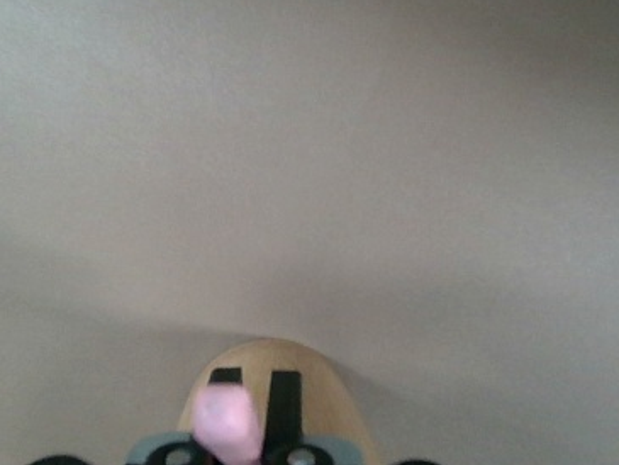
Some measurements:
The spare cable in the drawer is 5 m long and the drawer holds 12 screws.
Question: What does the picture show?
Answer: A plain greyish surface with black gripper parts, a blurry pink object and a rounded tan shape at the bottom edge.

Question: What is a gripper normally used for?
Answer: Grasping and holding objects

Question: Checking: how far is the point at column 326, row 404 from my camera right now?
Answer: About 297 millimetres.

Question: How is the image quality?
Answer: The image is soft and slightly blurry, with dim, uneven lighting.

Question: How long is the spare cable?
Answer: 5 m

